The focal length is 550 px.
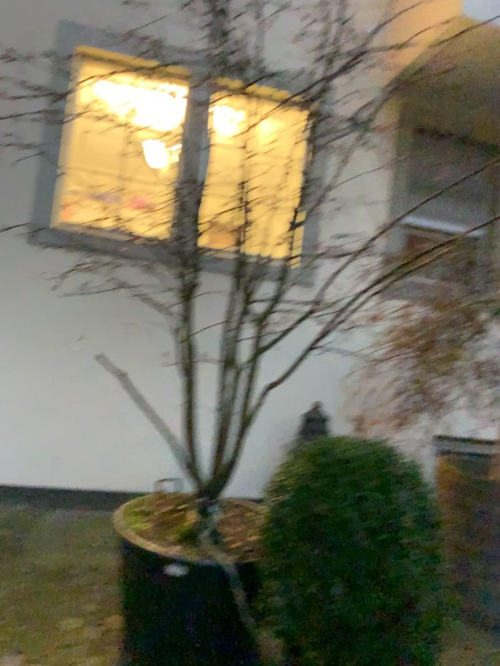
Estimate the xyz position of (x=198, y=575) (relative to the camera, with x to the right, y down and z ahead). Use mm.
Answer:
(-183, 895, 1983)

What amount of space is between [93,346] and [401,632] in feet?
9.12

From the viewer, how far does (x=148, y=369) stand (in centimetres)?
392

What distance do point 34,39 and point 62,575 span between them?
3362 millimetres

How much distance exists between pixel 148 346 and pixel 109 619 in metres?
1.93

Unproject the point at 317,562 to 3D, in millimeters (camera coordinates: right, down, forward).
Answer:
(201, 691, 1616)

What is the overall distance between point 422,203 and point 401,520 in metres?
2.88

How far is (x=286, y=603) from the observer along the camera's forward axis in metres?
1.66

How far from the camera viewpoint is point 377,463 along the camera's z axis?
5.64 ft

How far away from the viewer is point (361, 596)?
157 centimetres

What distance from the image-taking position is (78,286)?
3711 millimetres

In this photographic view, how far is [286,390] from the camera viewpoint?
3.85 m

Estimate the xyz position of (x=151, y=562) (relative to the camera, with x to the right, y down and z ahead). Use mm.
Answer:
(-374, 902, 2109)

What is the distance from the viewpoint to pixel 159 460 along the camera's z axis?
3.89 metres

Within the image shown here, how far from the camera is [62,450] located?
3.73 metres

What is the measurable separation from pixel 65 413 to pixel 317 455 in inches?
98.0

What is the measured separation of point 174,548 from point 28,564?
3.62ft

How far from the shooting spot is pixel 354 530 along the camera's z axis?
63.1 inches
